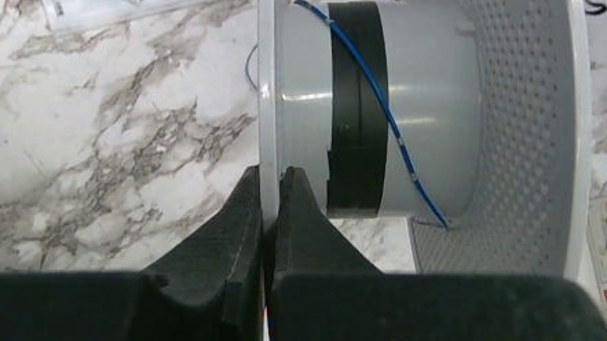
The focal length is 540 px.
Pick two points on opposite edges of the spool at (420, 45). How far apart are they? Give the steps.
True size ≈ 6.7 cm
Edges: (259, 45), (587, 45)
Size in the image = 587 - 259 = 328 px
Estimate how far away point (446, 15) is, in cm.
17.3
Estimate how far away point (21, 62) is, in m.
0.472
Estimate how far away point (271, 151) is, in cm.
11.1
